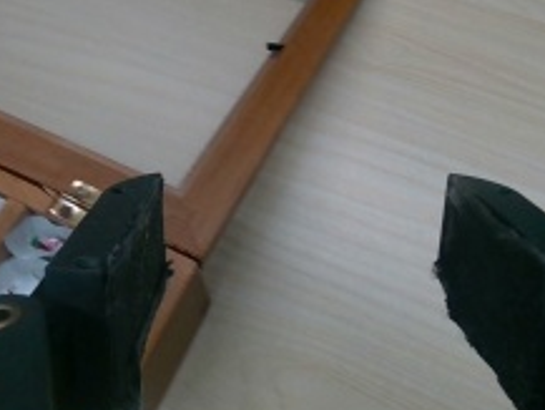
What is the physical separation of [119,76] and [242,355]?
15.0 centimetres

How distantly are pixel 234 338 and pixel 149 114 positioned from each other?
114mm

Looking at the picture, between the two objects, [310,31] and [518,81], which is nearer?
[310,31]

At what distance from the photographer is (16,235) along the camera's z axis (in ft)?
0.605

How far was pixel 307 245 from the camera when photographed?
23.5 centimetres

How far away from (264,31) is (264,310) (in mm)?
147

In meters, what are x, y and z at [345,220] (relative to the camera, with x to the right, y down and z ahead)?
(0.031, 0.006, 0.240)

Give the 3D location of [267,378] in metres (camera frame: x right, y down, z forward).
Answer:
(-0.002, 0.066, 0.213)

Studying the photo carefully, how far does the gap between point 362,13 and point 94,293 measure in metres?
0.259

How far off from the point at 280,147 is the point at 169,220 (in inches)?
3.38

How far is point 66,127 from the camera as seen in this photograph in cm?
25.8

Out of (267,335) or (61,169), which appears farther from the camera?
(267,335)

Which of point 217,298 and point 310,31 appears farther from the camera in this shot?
point 310,31

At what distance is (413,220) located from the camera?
24.0 centimetres

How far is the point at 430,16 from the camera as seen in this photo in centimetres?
29.0

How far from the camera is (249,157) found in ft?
0.673

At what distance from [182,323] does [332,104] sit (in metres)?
0.131

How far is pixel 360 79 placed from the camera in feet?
0.893

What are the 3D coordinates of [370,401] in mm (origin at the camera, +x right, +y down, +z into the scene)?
(36, 73, 210)

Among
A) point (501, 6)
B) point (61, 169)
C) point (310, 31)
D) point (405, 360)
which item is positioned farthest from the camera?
point (501, 6)

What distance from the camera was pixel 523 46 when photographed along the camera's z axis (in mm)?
281

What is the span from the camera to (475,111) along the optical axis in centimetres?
26.4

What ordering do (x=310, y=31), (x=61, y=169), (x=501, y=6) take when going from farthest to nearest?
1. (x=501, y=6)
2. (x=310, y=31)
3. (x=61, y=169)
